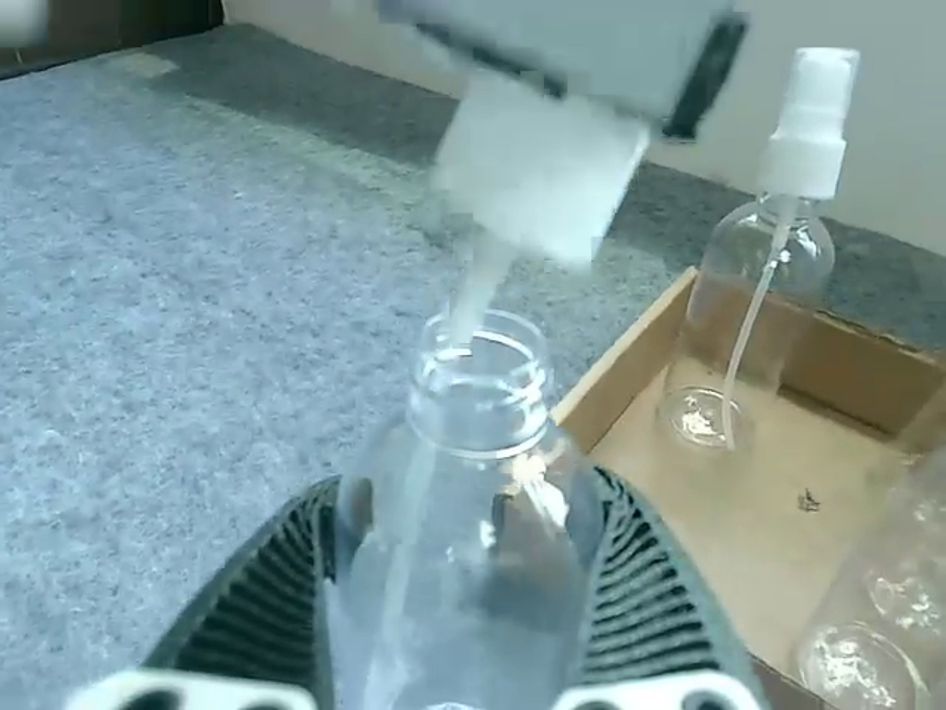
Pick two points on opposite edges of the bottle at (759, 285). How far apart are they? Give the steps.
Physical size: about 14.9 cm
Edges: (702, 450), (843, 49)
Size in pixels = sqrt((843 - 702)^2 + (450 - 49)^2) = 425 px
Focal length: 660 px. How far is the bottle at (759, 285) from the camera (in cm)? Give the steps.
Distance = focal length * physical size / size in pixels = 660 * 14.9 / 425 = 23.1 cm
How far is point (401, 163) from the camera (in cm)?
45.3
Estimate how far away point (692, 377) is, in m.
0.262
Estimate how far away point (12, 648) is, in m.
0.201
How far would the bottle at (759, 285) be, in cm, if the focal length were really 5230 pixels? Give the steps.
Distance = focal length * physical size / size in pixels = 5230 * 14.9 / 425 = 183.4 cm
